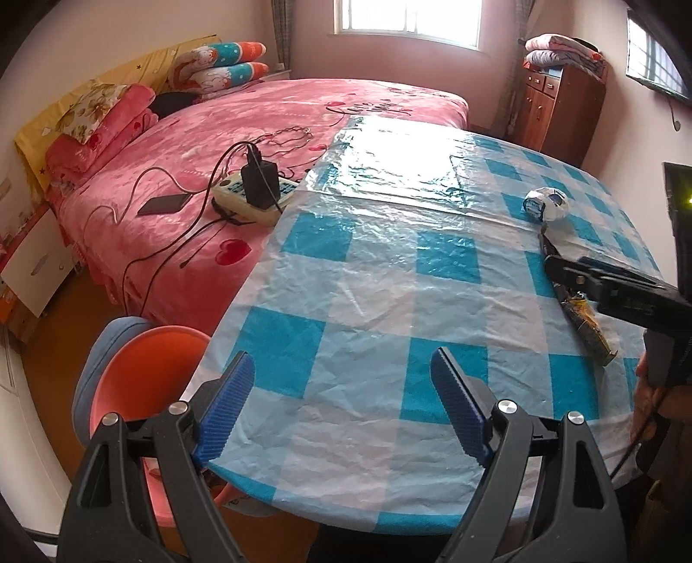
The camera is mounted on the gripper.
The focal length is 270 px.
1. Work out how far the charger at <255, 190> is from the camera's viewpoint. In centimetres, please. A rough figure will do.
36cm
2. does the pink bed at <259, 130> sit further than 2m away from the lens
No
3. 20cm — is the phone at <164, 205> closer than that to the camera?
No
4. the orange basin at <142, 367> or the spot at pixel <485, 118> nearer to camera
The orange basin at <142, 367>
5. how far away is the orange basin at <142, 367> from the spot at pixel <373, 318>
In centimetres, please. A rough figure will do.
29cm
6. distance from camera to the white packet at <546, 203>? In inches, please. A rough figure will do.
9in
